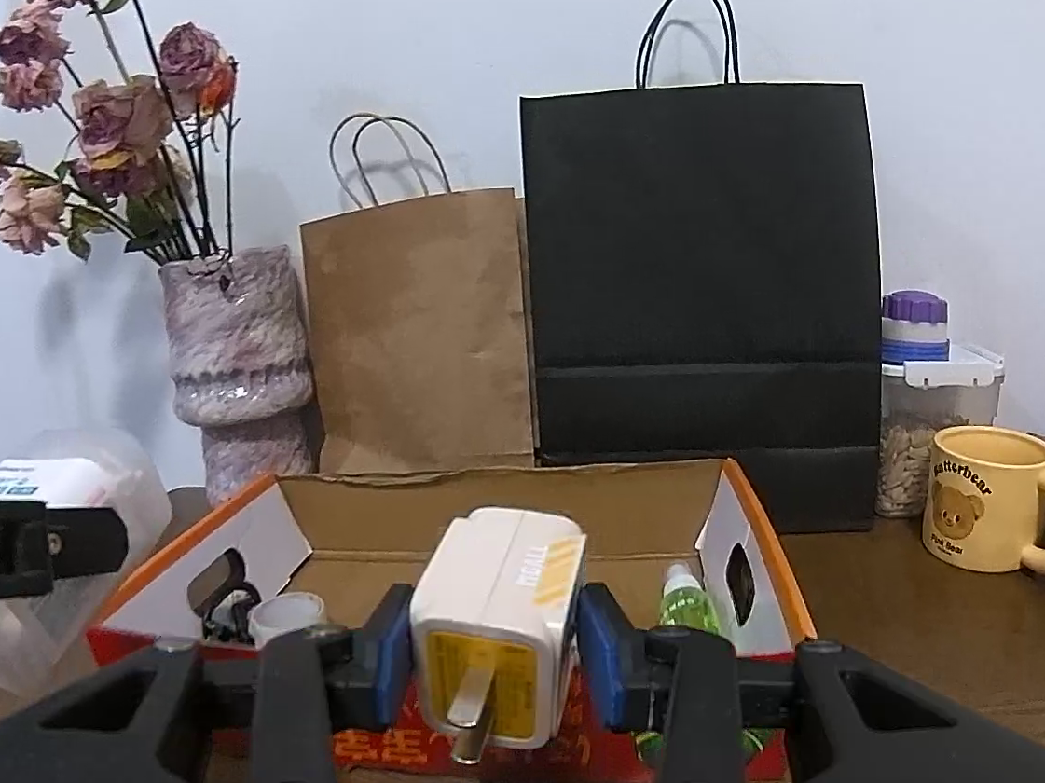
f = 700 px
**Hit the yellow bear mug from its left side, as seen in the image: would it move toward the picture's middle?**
No

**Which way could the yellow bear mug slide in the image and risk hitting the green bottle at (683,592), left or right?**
Left

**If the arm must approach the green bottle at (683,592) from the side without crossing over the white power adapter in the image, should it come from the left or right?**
Right

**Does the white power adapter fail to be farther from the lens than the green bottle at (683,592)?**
Yes

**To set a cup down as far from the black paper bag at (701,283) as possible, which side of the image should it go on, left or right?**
Left

